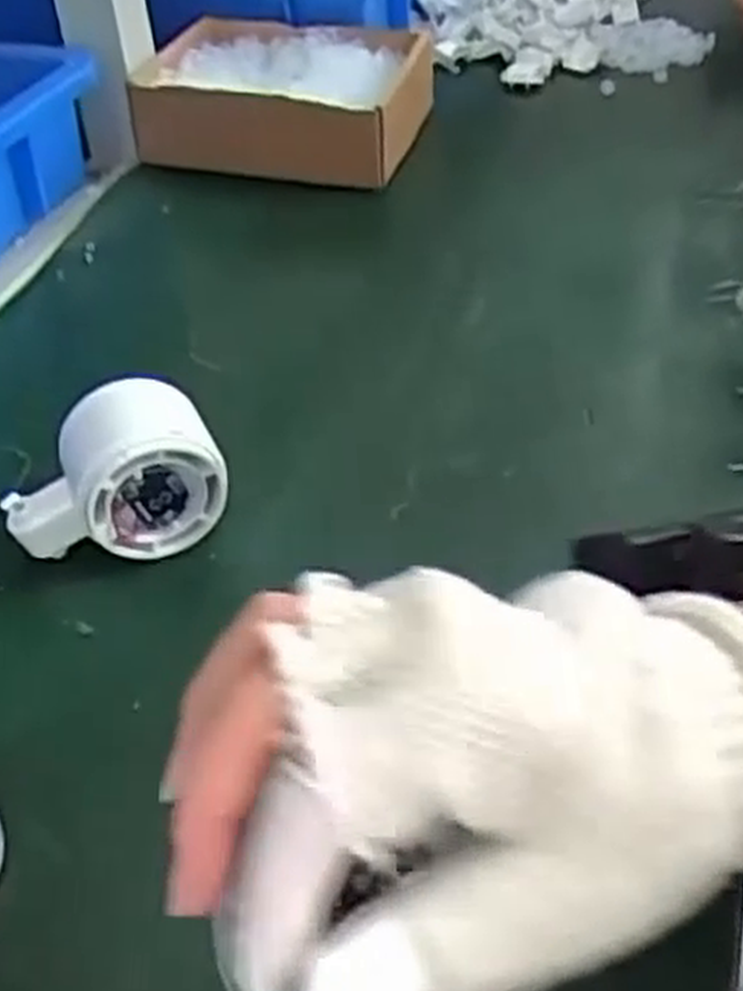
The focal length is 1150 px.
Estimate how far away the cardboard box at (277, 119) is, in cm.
75.4
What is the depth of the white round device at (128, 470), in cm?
45.9
